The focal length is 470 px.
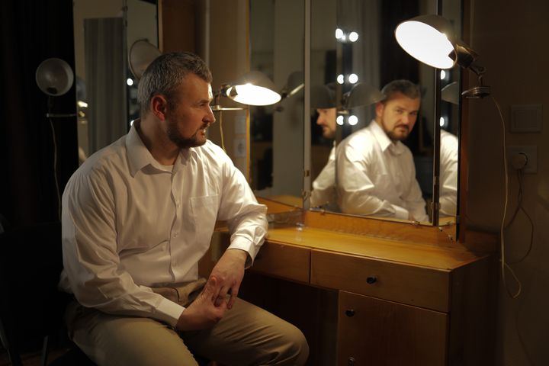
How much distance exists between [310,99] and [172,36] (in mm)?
912

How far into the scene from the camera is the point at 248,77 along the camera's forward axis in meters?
1.95

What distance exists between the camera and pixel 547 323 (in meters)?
1.60

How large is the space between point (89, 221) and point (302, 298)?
1.23 m

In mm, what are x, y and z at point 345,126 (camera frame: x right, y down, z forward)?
(316, -248, 2096)

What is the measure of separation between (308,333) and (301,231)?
56 cm

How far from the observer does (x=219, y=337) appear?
4.92 feet

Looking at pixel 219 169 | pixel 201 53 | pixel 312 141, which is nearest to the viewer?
pixel 219 169

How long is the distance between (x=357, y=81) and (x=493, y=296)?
3.30ft

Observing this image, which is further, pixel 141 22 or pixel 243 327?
pixel 141 22

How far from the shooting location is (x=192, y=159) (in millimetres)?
1682

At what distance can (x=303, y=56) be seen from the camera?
2.21 metres

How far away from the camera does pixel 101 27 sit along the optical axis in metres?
2.53

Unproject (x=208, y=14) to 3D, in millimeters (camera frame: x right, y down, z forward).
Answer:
(-365, -934, 2617)

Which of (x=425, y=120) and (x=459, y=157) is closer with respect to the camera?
(x=459, y=157)

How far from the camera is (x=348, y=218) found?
204 centimetres

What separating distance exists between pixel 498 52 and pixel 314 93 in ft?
2.65

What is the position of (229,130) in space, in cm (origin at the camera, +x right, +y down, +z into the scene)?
(-24, -28, 252)

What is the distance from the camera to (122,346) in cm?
126

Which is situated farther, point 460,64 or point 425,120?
point 425,120

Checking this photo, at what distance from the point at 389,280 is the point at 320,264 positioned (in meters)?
0.26

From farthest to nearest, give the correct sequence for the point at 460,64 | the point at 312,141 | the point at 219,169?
the point at 312,141 > the point at 219,169 > the point at 460,64

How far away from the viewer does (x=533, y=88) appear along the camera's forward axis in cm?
159
